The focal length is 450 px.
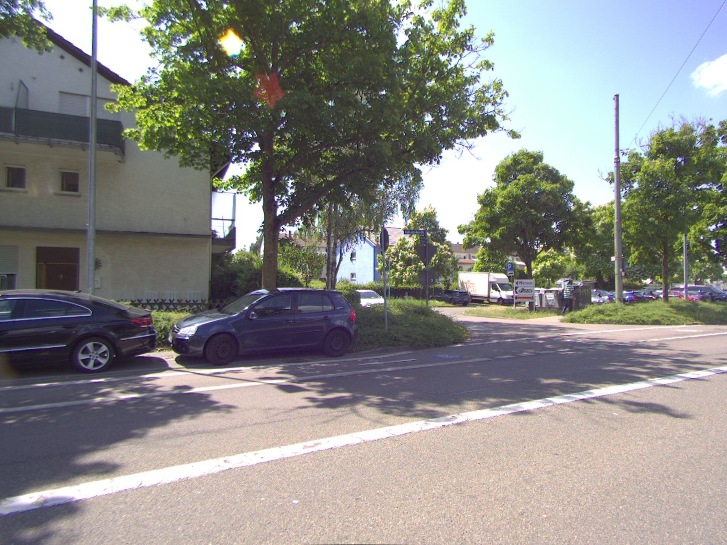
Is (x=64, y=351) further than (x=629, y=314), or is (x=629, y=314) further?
(x=629, y=314)

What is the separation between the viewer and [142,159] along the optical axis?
1710cm

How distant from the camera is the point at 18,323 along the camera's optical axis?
24.0ft

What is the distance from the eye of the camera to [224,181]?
15.0 meters

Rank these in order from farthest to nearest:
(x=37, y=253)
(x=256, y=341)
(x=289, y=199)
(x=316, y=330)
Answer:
(x=37, y=253) > (x=289, y=199) > (x=316, y=330) > (x=256, y=341)

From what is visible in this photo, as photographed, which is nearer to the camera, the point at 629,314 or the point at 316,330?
the point at 316,330

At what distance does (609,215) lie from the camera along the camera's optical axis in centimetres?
2316

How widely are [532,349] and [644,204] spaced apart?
1656 centimetres

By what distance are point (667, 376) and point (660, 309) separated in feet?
52.3

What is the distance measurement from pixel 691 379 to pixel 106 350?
384 inches

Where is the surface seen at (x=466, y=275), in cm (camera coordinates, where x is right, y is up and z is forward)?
(1092, -35, 4761)

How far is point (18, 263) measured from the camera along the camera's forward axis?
50.9ft

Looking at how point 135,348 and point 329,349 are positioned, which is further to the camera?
point 329,349

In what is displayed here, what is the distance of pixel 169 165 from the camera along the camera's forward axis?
17470 mm

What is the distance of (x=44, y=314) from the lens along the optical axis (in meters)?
7.58

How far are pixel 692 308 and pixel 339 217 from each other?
18.2 m

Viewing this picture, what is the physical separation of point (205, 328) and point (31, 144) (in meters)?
11.6

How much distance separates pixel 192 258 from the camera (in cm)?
1778

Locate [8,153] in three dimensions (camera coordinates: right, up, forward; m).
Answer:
(-12.28, 3.96, 15.44)

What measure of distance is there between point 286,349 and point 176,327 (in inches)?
99.4

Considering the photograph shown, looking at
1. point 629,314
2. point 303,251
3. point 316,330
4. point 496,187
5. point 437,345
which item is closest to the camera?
point 316,330

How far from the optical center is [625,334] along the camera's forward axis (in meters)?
13.4

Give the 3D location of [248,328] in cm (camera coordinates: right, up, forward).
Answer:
(-236, -110, 914)
